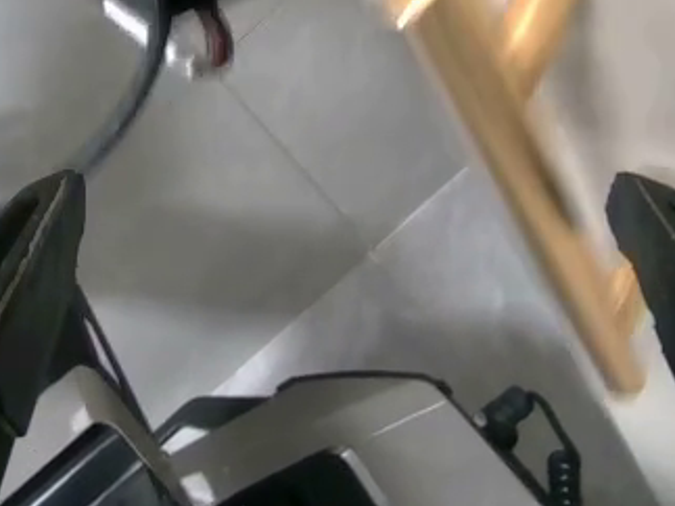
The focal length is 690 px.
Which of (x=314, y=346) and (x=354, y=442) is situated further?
(x=314, y=346)

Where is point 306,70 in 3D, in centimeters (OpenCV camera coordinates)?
(-3.7, -20.6, 75.7)

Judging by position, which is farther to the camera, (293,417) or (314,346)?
(314,346)

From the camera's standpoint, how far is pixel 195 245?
33.38 inches

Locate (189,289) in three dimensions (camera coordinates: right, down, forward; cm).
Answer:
(-19.5, 4.7, 88.8)

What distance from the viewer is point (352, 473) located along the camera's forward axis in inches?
24.41

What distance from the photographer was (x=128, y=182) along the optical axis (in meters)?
0.75

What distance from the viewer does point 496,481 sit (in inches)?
22.41

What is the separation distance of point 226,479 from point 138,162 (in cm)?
34.2

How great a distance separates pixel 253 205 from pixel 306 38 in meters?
0.22

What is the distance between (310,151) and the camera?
0.83 meters

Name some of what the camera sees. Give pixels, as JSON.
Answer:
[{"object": "handle", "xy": [523, 147]}]

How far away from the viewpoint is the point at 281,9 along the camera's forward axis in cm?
69.6

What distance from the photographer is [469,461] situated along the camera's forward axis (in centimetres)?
58.6

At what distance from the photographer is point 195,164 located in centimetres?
77.1

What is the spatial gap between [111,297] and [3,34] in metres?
0.35

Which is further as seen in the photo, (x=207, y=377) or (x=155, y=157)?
(x=207, y=377)

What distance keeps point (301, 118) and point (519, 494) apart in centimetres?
45.9
